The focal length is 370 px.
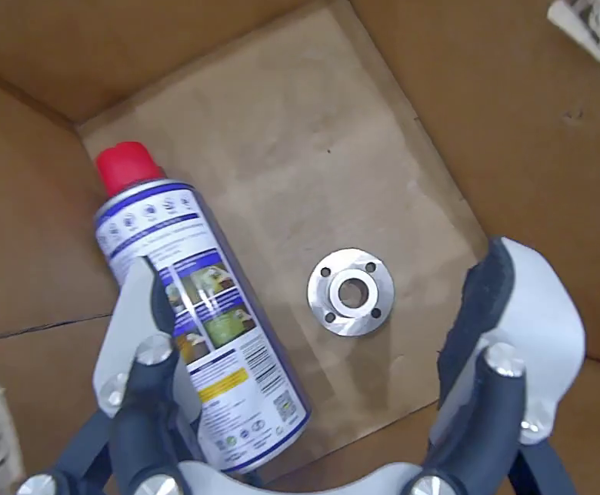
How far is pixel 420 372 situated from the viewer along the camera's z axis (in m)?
0.237

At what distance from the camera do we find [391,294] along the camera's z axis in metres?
0.239

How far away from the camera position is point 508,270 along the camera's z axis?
8.5cm

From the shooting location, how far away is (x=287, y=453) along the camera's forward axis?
0.787 ft

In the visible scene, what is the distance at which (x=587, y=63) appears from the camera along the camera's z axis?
0.365 ft

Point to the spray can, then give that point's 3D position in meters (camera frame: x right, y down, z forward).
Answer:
(155, 221), at (-0.076, -0.013, 0.192)

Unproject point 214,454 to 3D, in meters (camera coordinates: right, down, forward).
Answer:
(-0.042, 0.100, 0.175)

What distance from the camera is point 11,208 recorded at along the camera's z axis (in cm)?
16.4

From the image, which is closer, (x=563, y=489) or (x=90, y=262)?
(x=563, y=489)

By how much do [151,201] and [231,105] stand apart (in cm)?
10.3

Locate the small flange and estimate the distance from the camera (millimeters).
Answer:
(350, 290), 245 millimeters

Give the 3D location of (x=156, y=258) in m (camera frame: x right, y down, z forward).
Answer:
(-0.074, 0.006, 0.189)

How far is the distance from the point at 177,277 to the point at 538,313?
0.159 meters

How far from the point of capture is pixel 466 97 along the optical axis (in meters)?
0.186

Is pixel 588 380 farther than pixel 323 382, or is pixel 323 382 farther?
pixel 323 382

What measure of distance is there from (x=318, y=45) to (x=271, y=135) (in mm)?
73

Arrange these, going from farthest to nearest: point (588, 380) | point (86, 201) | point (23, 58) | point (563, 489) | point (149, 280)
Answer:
point (86, 201) > point (23, 58) > point (588, 380) > point (149, 280) > point (563, 489)

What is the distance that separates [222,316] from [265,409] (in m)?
0.050

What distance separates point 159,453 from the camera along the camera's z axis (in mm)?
69
